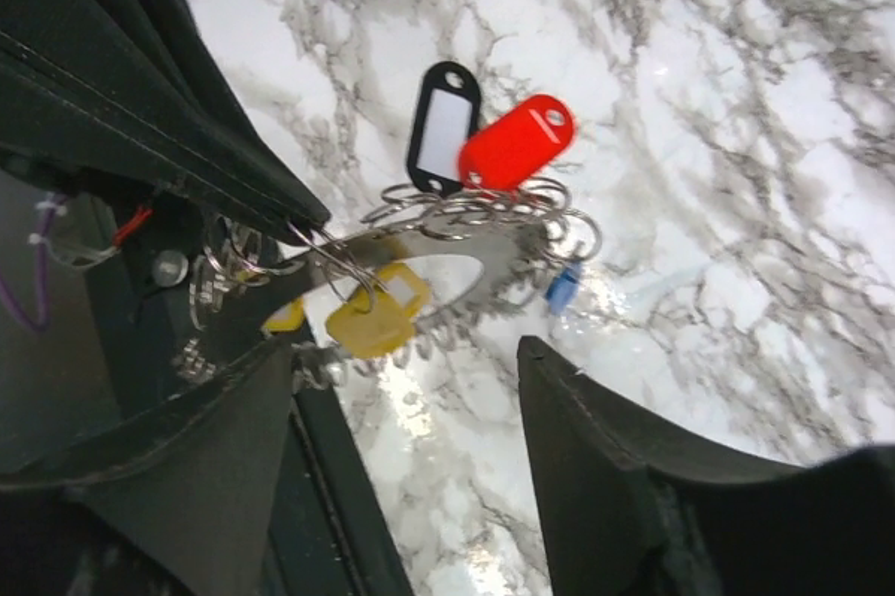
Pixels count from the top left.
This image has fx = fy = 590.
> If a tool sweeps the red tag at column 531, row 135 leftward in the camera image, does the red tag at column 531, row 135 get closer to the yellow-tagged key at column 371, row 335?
yes
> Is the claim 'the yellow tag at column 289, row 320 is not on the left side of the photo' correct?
no
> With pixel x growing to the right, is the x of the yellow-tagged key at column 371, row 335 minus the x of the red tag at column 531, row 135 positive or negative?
negative
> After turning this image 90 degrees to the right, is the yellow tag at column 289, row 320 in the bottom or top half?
top
